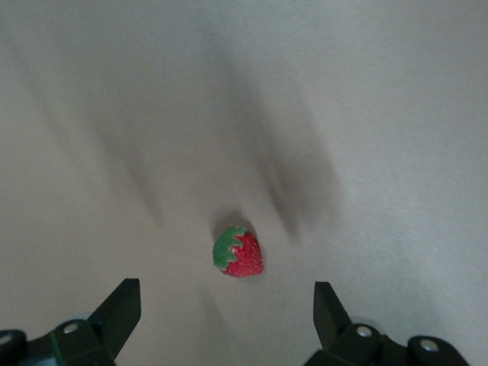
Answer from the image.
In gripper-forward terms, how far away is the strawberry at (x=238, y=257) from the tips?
about 1.9 centimeters
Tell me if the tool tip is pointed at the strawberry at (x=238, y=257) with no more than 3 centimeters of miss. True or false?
true
